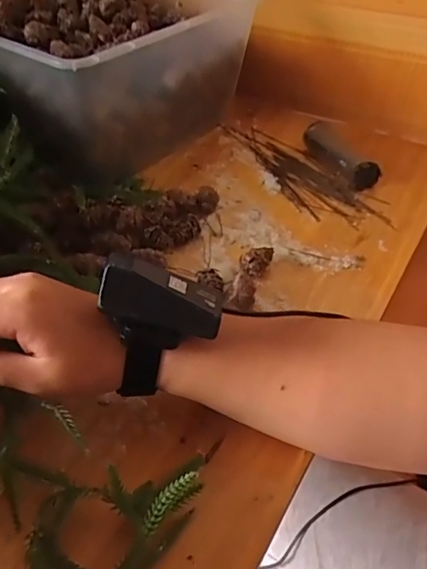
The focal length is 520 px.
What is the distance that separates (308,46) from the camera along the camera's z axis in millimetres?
683

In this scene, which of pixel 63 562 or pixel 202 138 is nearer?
pixel 63 562

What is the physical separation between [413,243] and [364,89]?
10.21 inches

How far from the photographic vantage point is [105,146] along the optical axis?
53.8 centimetres

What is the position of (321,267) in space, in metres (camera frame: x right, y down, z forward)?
(0.100, -0.015, 0.487)

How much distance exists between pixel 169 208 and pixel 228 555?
12.91 inches

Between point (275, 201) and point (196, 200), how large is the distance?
87mm

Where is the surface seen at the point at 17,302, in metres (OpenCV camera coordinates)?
(-0.107, 0.010, 0.278)

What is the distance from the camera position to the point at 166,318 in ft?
0.959

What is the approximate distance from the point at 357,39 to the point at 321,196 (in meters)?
0.219

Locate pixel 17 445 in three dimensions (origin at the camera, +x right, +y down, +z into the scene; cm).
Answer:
(-12.4, 10.2, 31.7)

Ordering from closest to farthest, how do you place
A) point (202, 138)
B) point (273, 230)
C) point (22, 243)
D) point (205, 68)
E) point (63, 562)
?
point (63, 562)
point (22, 243)
point (273, 230)
point (205, 68)
point (202, 138)

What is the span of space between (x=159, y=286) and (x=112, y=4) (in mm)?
487

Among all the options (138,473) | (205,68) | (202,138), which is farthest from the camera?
(202,138)

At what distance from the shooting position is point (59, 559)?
278 mm

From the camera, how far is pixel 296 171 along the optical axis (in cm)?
60.5

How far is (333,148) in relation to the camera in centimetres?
60.5

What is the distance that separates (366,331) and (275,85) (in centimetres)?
47.9

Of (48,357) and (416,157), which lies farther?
(416,157)

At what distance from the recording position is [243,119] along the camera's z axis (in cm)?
69.7

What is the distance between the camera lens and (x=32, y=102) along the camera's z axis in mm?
533

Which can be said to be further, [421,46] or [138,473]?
[421,46]

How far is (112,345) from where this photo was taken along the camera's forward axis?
30.6 cm
